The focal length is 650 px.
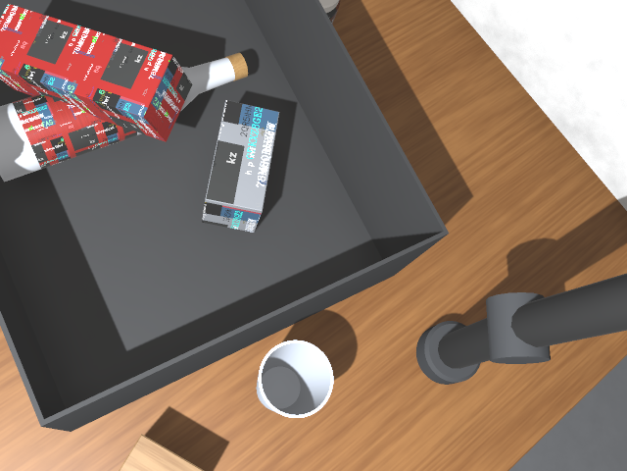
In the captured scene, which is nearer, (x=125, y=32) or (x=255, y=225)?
(x=255, y=225)

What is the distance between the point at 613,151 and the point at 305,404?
52.8cm

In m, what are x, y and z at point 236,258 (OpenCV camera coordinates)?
(-0.090, 0.027, 0.763)

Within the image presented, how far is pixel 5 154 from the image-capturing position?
2.223ft

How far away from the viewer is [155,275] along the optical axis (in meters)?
0.737

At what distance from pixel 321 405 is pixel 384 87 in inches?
17.63

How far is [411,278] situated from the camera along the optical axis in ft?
2.638

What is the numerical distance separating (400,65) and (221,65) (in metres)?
0.259

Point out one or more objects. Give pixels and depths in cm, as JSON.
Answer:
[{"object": "box", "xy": [240, 167], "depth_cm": 71.5}, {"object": "cup", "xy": [295, 379], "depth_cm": 73.3}]

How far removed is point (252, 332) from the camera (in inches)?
24.33

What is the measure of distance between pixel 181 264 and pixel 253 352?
129 millimetres

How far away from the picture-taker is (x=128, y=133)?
0.738m

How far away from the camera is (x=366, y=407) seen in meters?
0.744

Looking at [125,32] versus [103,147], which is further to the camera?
[125,32]

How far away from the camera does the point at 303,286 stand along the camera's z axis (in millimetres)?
769

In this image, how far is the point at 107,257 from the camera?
73.2 centimetres

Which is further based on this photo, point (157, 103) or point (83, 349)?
point (83, 349)

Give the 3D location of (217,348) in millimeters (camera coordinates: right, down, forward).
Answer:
(-89, 105, 609)
